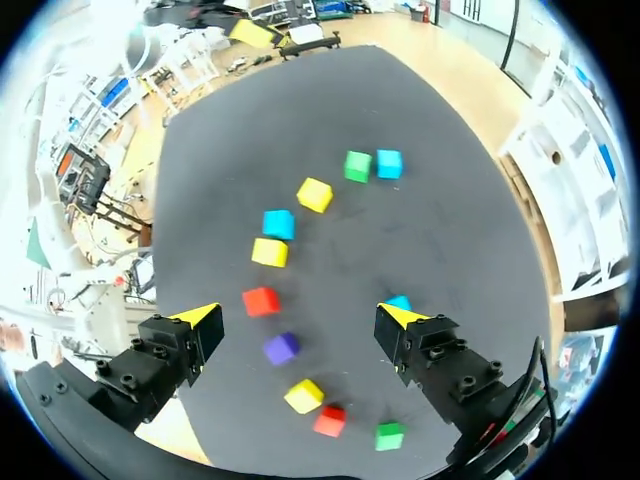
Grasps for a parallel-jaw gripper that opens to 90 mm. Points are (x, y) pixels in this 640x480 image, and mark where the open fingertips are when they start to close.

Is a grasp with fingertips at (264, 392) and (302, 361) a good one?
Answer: No

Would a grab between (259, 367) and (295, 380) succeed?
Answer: No

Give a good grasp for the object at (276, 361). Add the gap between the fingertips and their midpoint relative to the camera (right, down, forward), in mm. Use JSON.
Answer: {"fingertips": [[264, 363], [307, 329]], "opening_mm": 77, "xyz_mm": [-26, 146, 239]}

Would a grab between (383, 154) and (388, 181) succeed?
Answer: Yes

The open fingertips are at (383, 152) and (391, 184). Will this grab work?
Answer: Yes

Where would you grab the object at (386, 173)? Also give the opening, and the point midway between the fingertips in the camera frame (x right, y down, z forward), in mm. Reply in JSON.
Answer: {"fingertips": [[373, 156], [401, 181]], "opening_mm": 58, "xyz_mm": [119, -95, 285]}

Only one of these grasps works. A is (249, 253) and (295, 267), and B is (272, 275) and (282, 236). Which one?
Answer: A

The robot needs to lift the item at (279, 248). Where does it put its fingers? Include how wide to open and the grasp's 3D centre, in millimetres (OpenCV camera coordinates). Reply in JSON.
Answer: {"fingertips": [[247, 254], [302, 255]], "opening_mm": 78, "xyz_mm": [-43, 30, 279]}

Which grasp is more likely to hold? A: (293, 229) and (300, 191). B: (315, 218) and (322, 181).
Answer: B

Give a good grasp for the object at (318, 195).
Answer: [[311, 172], [324, 226]]

